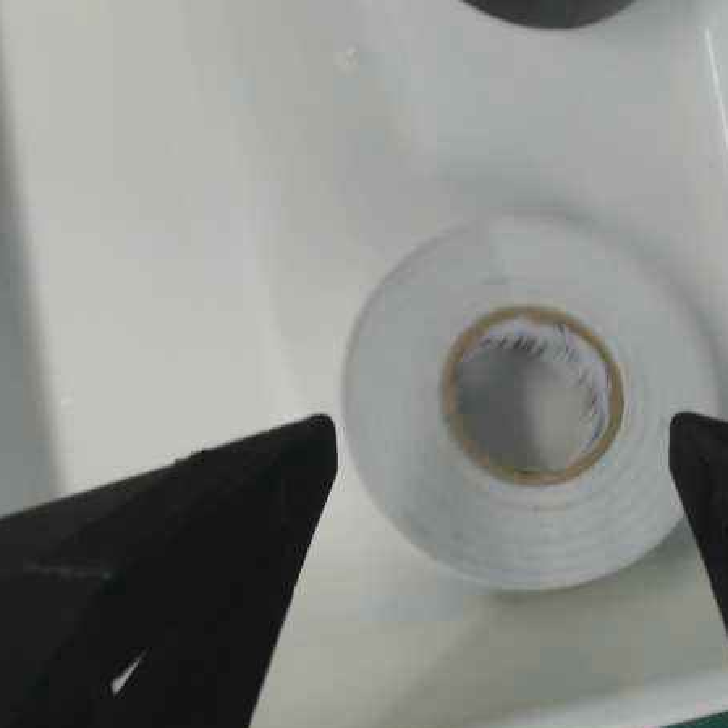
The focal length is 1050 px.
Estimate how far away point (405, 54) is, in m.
0.235
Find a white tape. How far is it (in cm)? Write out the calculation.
Position in the image: (403, 390)
Opposite edges: (465, 576), (582, 230)
Apparent size = sqrt((582 - 465)^2 + (576 - 230)^2) = 365 px
Physical size ≈ 7.5 cm
Depth = focal length * physical size / apparent size = 1050 * 7.5 / 365 = 21.6 cm
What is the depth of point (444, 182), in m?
0.234
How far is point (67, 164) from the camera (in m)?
0.215
